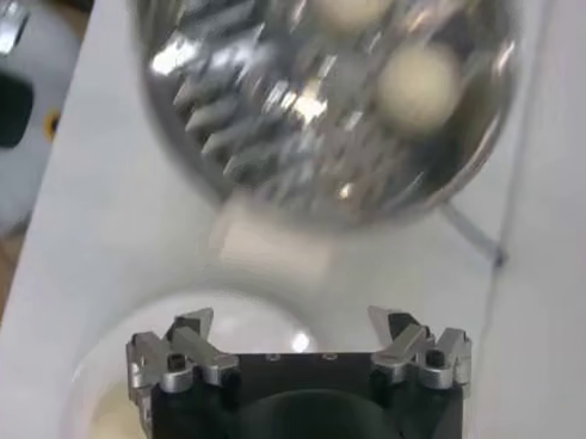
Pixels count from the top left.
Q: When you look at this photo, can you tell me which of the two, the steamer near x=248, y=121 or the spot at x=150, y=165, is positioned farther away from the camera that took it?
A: The spot at x=150, y=165.
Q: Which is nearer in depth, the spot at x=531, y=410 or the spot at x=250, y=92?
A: The spot at x=250, y=92.
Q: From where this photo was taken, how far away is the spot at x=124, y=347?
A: 42.3 cm.
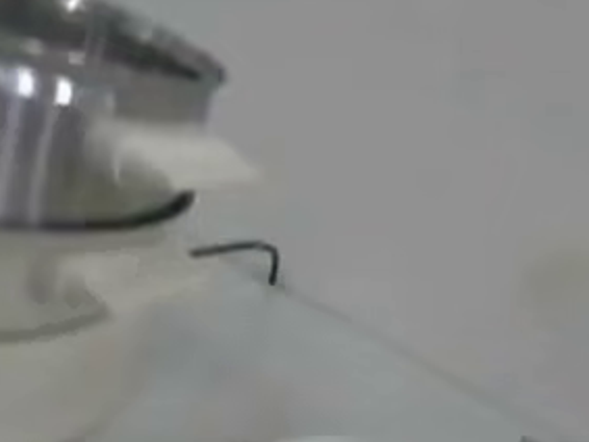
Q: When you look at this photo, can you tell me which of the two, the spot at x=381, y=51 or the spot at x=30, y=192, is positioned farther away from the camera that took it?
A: The spot at x=381, y=51.
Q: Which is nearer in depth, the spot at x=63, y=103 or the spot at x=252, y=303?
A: The spot at x=63, y=103.
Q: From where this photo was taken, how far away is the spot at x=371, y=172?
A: 67.8 cm.
